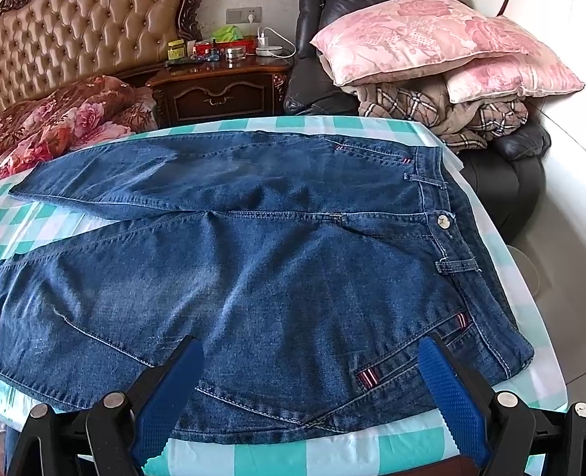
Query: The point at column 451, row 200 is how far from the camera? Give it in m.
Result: Roughly 0.344 metres
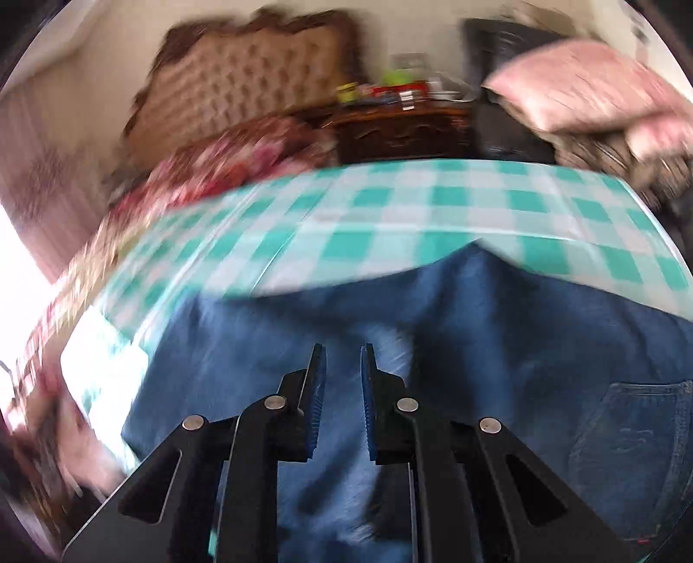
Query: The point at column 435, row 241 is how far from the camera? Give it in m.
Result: Roughly 0.281 metres
